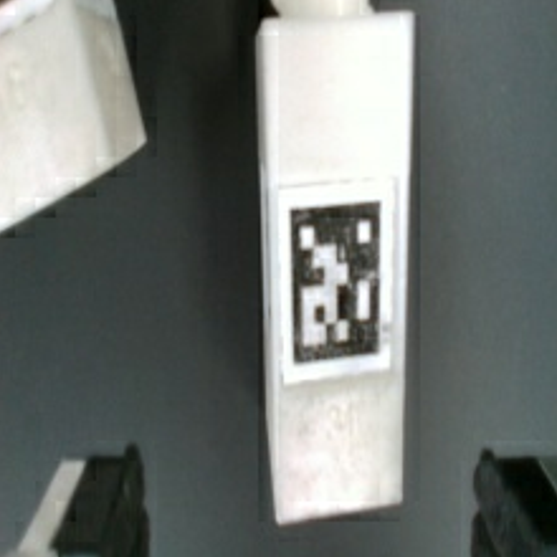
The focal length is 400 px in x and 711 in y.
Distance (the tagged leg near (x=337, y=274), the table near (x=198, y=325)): 4.8cm
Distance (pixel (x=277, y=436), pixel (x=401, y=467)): 2.9cm
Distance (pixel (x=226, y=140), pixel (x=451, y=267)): 7.0cm
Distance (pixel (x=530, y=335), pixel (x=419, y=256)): 4.1cm
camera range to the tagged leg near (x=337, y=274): 8.4cm
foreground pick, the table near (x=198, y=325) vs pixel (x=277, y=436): pixel (x=277, y=436)
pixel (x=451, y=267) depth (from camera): 12.0cm
